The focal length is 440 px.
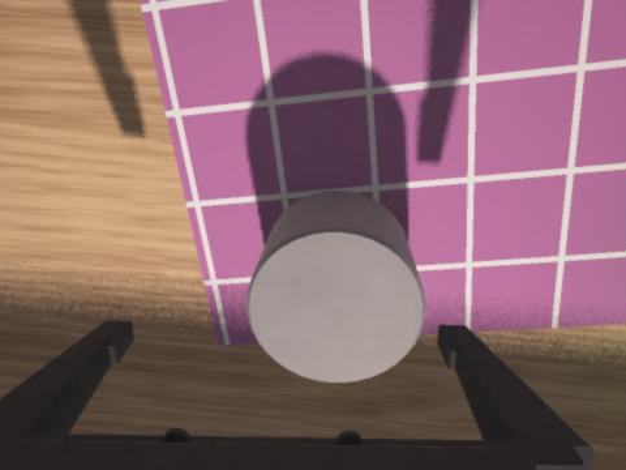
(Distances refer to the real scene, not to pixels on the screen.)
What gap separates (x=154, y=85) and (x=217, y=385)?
0.141 metres

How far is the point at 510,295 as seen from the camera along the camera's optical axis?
0.190 meters

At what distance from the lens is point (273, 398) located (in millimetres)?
220

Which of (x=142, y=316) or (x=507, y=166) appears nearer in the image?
(x=507, y=166)

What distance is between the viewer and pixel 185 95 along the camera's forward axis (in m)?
0.168

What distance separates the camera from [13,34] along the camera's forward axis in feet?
0.537

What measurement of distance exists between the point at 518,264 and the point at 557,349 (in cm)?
4.8

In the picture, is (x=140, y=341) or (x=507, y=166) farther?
(x=140, y=341)

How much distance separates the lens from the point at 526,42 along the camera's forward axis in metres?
0.153

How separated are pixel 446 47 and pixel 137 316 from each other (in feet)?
0.567

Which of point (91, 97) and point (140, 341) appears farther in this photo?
point (140, 341)

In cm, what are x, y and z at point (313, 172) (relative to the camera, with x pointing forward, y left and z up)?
(17.5, 0.0, 2.4)

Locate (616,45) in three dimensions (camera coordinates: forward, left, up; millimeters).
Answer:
(152, -103, 64)

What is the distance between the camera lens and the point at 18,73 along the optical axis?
6.65 inches

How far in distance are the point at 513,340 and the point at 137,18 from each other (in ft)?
0.656

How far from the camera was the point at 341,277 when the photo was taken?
5.65 inches

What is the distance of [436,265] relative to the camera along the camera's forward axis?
0.187 metres

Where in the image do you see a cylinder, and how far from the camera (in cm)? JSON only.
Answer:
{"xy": [337, 289], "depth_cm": 14.5}
